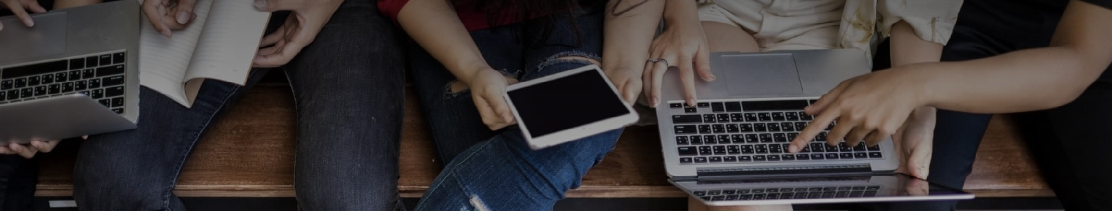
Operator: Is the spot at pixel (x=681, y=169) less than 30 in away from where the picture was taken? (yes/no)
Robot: no
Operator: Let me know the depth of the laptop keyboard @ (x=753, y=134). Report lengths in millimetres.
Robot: 1594
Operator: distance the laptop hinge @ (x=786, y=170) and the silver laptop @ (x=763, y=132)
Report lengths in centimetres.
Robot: 6.5
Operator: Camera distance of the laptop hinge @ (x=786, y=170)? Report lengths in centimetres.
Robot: 156.3
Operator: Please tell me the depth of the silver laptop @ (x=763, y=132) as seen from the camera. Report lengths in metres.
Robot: 1.597
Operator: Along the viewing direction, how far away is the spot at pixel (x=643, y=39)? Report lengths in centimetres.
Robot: 164.5
